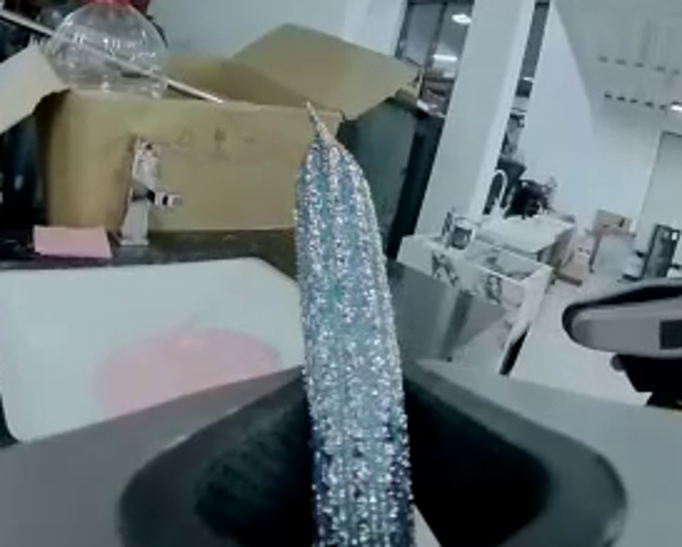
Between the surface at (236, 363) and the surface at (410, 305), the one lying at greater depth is the surface at (410, 305).
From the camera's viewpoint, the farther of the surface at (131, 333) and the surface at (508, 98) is the surface at (508, 98).
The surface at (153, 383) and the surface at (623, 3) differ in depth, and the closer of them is the surface at (153, 383).
